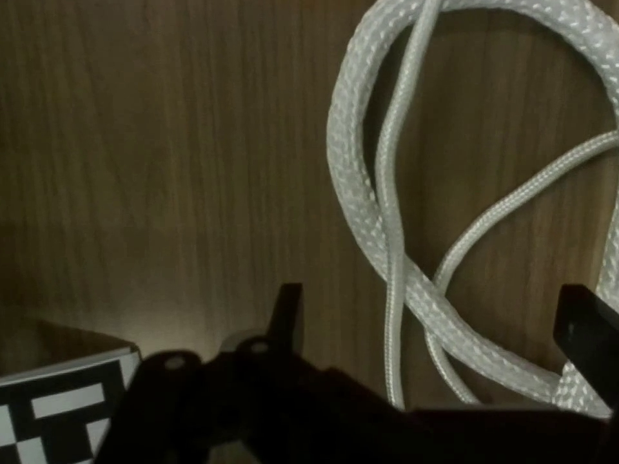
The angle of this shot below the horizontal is 76°.
